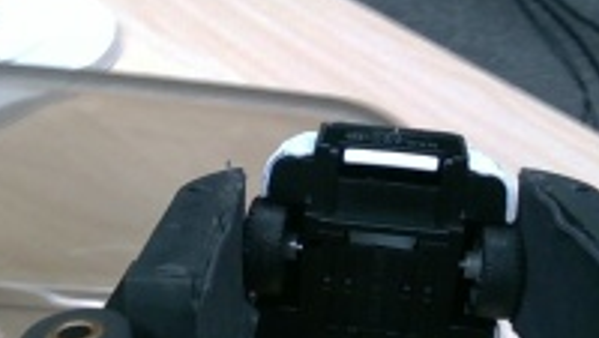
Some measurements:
Identify the one closer to the camera: the spot at (73, 88) or the small toy car located at (372, 291).
the small toy car located at (372, 291)
Identify the one closer to the camera: the spot at (88, 186) or the spot at (28, 37).
the spot at (88, 186)
Identify the one closer to the camera: the spot at (88, 103) or the spot at (396, 82).
the spot at (88, 103)
What's the range from the camera to the spot at (420, 79)? Answer in meters.
~0.428 m
Quick one: depth of the spot at (178, 49)? Answer in meters.
~0.425 m
